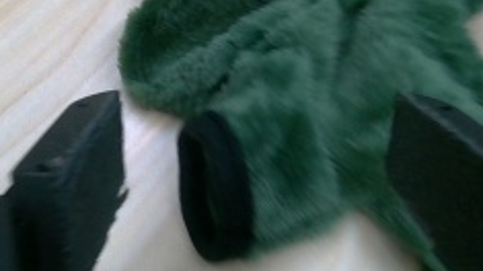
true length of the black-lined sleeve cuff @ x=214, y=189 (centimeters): 5
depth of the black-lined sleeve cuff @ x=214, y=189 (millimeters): 137
